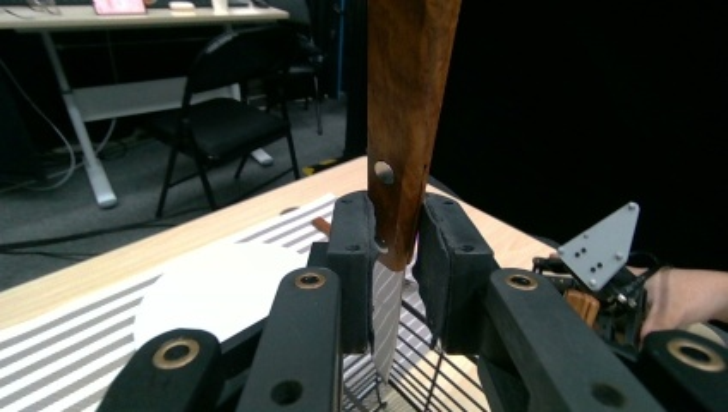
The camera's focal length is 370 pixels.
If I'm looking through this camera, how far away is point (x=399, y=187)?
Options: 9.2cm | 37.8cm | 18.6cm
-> 9.2cm
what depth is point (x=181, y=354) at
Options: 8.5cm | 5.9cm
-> 5.9cm
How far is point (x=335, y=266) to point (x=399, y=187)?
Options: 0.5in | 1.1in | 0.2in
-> 1.1in
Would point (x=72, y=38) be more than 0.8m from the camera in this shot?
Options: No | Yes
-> Yes
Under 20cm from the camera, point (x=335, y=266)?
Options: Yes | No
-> Yes
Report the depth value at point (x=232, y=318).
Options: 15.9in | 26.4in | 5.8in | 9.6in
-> 15.9in
